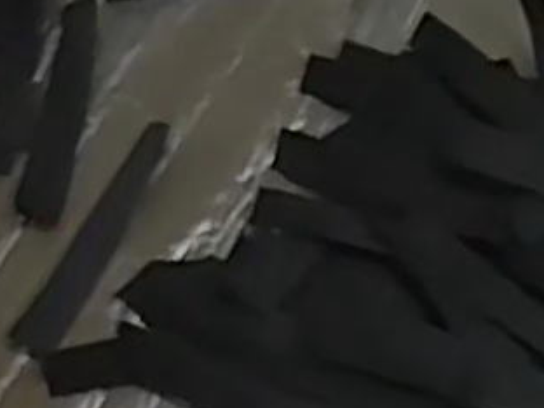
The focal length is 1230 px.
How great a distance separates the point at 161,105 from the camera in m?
0.445

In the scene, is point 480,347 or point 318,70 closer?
point 480,347

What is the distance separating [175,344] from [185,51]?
4.56 inches

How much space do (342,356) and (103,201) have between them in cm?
10.4

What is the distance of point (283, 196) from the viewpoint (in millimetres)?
423

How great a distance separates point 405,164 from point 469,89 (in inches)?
1.43

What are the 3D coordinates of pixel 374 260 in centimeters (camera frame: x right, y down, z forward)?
(3.3, 1.8, 39.8)

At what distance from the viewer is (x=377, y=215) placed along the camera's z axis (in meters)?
0.404

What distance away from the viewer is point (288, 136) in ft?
1.424

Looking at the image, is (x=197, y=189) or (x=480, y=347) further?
(x=197, y=189)

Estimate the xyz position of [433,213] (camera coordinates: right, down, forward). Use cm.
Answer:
(5.2, 0.3, 39.9)

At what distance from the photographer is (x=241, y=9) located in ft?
1.524

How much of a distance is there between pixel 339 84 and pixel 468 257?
87 mm

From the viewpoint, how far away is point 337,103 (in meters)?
0.437

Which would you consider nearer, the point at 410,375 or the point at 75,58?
the point at 410,375

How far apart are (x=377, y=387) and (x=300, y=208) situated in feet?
0.228

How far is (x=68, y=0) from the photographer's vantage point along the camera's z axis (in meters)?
0.467

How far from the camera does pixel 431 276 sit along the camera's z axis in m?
0.389

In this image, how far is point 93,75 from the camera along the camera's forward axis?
454 mm

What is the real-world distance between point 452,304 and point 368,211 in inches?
1.73

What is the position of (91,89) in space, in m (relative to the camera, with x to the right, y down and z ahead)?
(-0.066, -0.042, 0.451)
